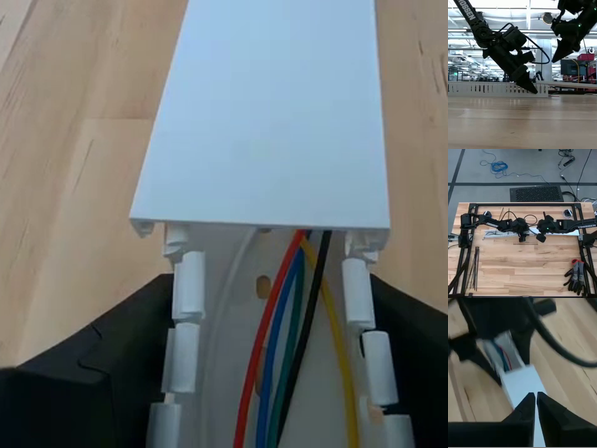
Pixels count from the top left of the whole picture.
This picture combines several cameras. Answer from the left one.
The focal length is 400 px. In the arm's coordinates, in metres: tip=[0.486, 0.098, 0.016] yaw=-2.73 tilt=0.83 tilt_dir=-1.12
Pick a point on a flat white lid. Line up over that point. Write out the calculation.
Flat white lid: at (266, 112)
Spot straight below the gripper: (270, 302)
Gap right in the picture ≈ -0.001 m
Gap up in the picture ≈ 0.032 m
Picture right, in the arm's axes = (cos(yaw), sin(yaw)) = (cos(-2.73), sin(-2.73)) = (-0.916, -0.400)
Picture up, in the arm's axes = (-sin(yaw), cos(yaw)) = (0.400, -0.916)
Move = gap right × picture right + gap up × picture up = -0.001 × (-0.916, -0.400) + 0.032 × (0.400, -0.916) = (0.014, -0.029) m
Goal = tip + move = (0.486, 0.098) + (0.014, -0.029) = (0.500, 0.069) m
Distance to move = √(0.014² + (-0.029)²) = 0.032 m
Lined up to begin with (within 0.02 m)? 0.032 ≥ 0.02, so no
